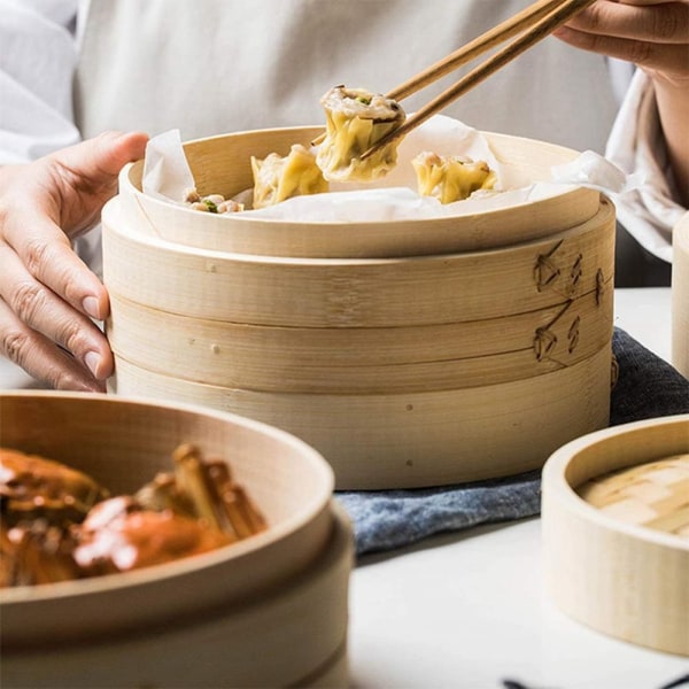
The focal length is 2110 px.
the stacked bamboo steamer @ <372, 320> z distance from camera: 79.1 centimetres.
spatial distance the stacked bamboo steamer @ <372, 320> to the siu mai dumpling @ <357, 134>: 12.2 centimetres.
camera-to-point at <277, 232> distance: 79.1 centimetres.
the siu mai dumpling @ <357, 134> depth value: 88.4 centimetres.
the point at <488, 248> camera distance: 80.5 centimetres.
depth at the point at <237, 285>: 79.7 centimetres.
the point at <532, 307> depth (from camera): 81.4 centimetres.
